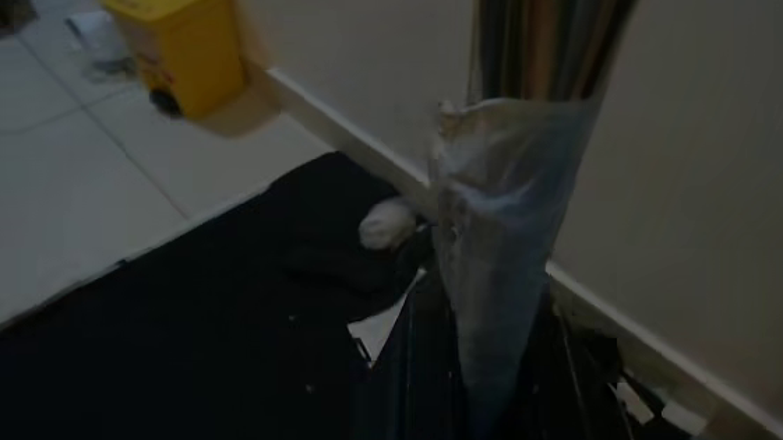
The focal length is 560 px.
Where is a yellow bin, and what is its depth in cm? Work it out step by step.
Pixel: (169, 6)
Opposite edges: (136, 59), (232, 8)
Span in the image = √((232 - 136)² + (59 - 8)²) = 109 px
Real span ≈ 20.0 cm
Distance = focal length × real span / span in the image = 560 × 20.0 / 109 = 102.8 cm
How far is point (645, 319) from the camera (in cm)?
73.1
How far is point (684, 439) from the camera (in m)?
0.725
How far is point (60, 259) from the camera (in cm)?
85.5
